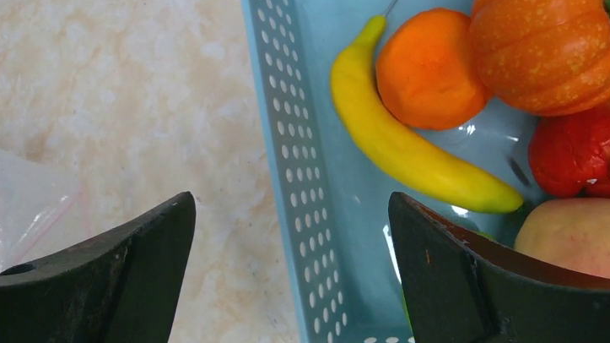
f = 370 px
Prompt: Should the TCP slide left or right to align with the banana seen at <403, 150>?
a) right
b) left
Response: a

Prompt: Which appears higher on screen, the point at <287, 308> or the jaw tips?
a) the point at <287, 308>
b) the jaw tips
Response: b

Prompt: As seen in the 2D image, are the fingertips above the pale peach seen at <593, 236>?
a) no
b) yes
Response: b

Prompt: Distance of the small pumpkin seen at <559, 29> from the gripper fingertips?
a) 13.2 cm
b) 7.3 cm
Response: a

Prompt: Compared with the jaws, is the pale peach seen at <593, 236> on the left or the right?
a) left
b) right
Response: b

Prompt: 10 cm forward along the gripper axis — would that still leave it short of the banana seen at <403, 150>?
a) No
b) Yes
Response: a

